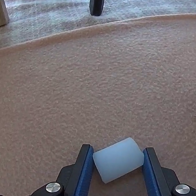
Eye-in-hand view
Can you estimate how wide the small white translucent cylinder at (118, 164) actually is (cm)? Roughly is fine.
around 2 centimeters
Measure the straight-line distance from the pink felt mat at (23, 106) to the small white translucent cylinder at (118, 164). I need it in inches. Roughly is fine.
around 3 inches
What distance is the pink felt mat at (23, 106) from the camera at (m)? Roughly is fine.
around 0.14 meters
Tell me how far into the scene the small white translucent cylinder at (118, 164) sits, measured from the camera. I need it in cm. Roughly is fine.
around 11 centimeters
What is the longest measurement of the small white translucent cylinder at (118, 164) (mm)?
around 30 millimeters
